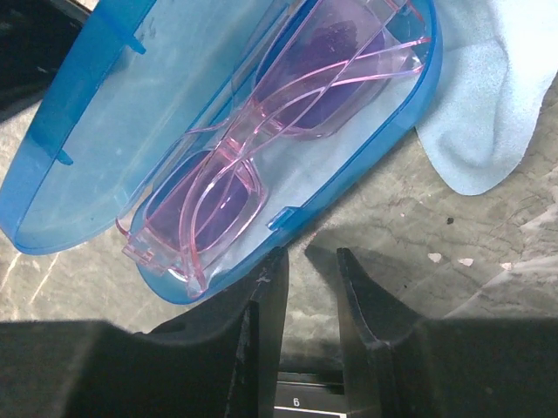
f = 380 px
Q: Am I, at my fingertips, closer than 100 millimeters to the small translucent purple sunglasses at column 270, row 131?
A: yes
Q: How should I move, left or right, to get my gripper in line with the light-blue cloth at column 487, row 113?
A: right
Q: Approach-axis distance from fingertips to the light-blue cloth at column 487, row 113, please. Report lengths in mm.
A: 18 millimeters
